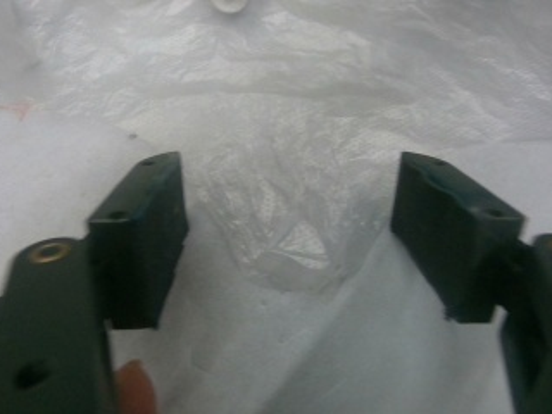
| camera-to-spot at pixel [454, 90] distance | 125 millimeters |
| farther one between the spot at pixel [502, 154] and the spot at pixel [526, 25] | the spot at pixel [526, 25] |
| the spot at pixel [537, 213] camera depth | 108 millimeters |
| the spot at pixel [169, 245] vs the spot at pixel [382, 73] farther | the spot at pixel [382, 73] |
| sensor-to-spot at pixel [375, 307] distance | 95 millimeters |
